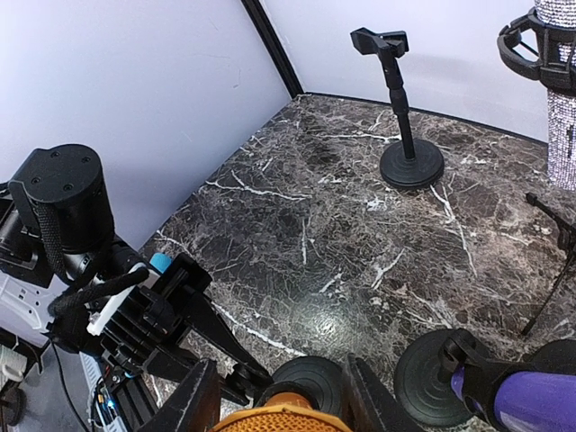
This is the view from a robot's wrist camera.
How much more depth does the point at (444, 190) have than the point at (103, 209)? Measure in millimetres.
By about 228 millimeters.
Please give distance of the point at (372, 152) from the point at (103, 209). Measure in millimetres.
Roughly 463 millimeters in a straight line.
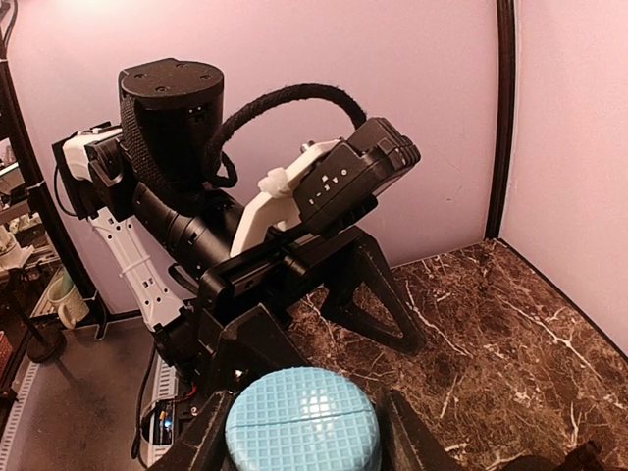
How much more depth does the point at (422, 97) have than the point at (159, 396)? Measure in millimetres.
By about 108 millimeters.
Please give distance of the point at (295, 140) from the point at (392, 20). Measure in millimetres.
Roughly 300 millimeters in a straight line.
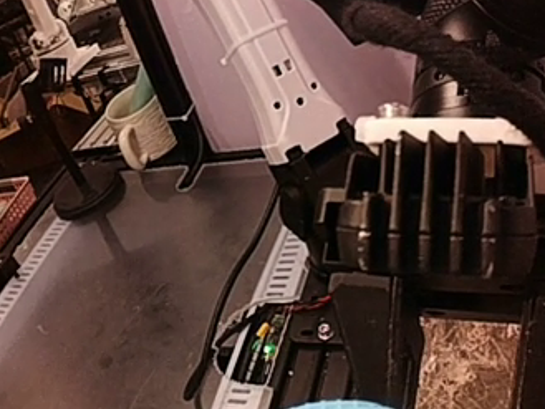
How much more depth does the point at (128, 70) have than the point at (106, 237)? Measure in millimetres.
By about 406 millimeters.
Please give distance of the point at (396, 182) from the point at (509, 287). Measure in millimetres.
Roughly 44 millimeters in a straight line.
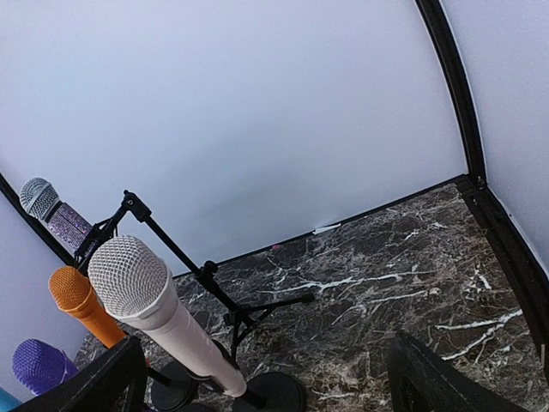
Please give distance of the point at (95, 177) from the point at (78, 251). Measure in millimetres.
Roughly 401 millimeters in a straight line.
